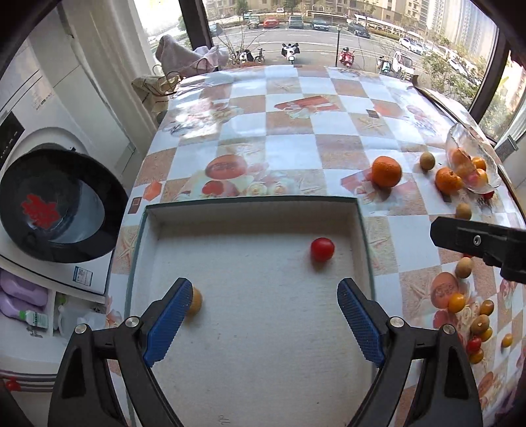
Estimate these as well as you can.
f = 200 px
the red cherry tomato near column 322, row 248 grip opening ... 0.020 m
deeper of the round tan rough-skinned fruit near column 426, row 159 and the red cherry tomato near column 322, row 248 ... The round tan rough-skinned fruit
